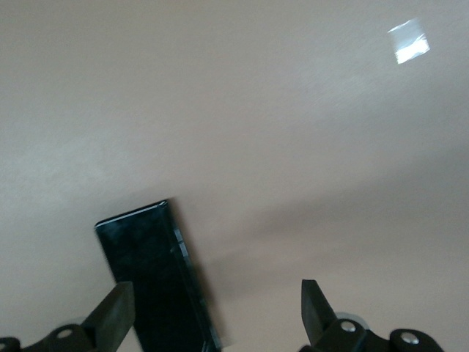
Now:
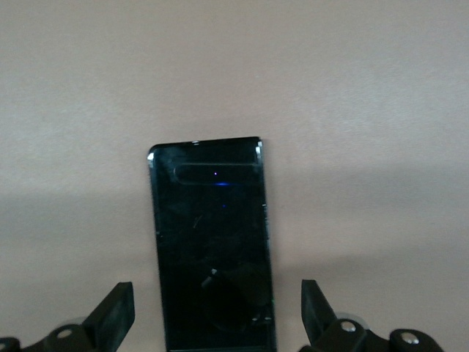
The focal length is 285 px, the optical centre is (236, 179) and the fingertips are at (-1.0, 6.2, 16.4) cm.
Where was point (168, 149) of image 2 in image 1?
[106, 223]
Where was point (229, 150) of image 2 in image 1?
[146, 215]
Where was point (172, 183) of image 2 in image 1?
[115, 245]
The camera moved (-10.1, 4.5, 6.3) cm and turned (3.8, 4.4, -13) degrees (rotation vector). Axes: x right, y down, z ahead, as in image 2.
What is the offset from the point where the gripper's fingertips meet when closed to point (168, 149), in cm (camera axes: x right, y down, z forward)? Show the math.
In image 1: (106, 223)
Lens distortion: small
Without the rotation = (106, 223) rotated by (-3.8, -4.4, 13) degrees = (68, 210)
Disparity in x = 68 - 168 = -100 px
Pixels from centre = 68 - 236 = -168 px
Depth = (focal length · move right - pixels from centre · move ahead) / disparity = (285 · (-10.1) - (-168) · 6.3) / (-100) = (-2878.5 - (-1058.4)) / (-100) = -1820.1 / (-100) = 18.2 cm
Right of the camera = (x - centre x) · depth / focal length = (168 - 236) · 18.2 / 285 = -4.3 cm
Down from the camera = (y - centre y) · depth / focal length = (149 - 179) · 18.2 / 285 = -1.9 cm
Offset = (right, down, depth) - fingertips = (-4.3, -1.9, 18.2) - (-1.0, 6.2, 16.4) = (-3.3, -8.1, 1.8) cm
Between the fingers? no
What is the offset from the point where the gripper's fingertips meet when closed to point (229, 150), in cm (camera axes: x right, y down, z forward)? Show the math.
In image 1: (146, 215)
Lens distortion: small
Without the rotation = (146, 215) rotated by (-3.8, -4.4, 13) degrees = (112, 211)
Disparity in x = 112 - 229 = -117 px
Pixels from centre = 112 - 236 = -124 px
Depth = (focal length · move right - pixels from centre · move ahead) / disparity = (285 · (-10.1) - (-124) · 6.3) / (-117) = (-2878.5 - (-781.2)) / (-117) = -2097.3 / (-117) = 17.9 cm
Right of the camera = (x - centre x) · depth / focal length = (229 - 236) · 17.9 / 285 = -0.4 cm
Down from the camera = (y - centre y) · depth / focal length = (150 - 179) · 17.9 / 285 = -1.8 cm
Offset = (right, down, depth) - fingertips = (-0.4, -1.8, 17.9) - (-1.0, 6.2, 16.4) = (0.6, -8.0, 1.5) cm
Between the fingers? no
